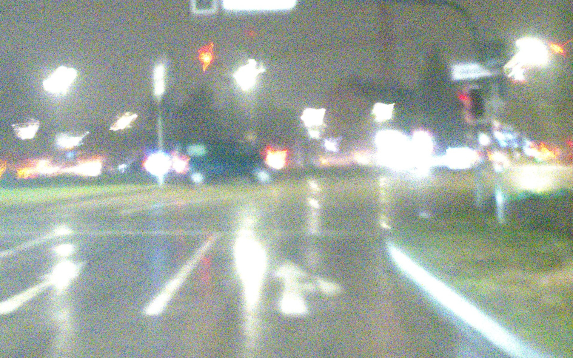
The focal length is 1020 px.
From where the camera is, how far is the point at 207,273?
45.4 ft

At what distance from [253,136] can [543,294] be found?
55.3 ft

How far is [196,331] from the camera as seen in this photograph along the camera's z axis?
915 centimetres

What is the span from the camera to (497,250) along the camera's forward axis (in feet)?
47.7

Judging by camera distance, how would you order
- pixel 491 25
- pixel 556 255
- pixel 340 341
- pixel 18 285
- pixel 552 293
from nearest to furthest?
pixel 340 341
pixel 552 293
pixel 18 285
pixel 556 255
pixel 491 25

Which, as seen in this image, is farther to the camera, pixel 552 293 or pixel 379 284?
pixel 379 284

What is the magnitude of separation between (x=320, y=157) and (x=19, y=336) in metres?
17.7

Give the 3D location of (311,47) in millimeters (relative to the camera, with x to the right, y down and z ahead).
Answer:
(692, -3255, 26278)

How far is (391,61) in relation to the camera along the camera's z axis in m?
26.2

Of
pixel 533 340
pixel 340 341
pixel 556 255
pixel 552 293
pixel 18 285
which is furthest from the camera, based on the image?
pixel 556 255

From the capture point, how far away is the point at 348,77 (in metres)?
26.3

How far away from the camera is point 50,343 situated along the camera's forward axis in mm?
8696

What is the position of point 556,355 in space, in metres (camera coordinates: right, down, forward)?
(1.94, 1.27, 7.28)

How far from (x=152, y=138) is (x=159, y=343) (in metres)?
42.7

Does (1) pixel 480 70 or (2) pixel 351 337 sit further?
(1) pixel 480 70

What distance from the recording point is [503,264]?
505 inches

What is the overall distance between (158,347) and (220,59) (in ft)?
60.6

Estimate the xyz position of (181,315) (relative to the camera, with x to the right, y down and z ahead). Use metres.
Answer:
(-1.02, 1.37, 10.10)

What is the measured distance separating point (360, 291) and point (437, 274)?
1.26 metres

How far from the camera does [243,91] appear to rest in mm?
26268

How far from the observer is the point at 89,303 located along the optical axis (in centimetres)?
1078

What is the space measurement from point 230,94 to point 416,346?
1832 centimetres

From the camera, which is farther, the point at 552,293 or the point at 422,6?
the point at 422,6
